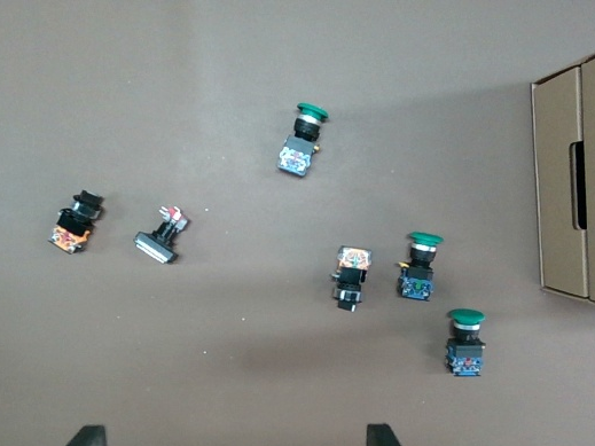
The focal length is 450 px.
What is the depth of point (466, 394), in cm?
56.7
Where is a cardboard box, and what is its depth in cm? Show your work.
Position in the image: (580, 102)
Edge pixels: (580, 61), (580, 297)
Apparent size = 297 - 61 = 236 px
True size ≈ 23.7 cm
Depth = focal length · true size / apparent size = 450 · 23.7 / 236 = 45.2 cm
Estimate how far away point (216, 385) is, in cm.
58.5
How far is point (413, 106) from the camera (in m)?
0.520
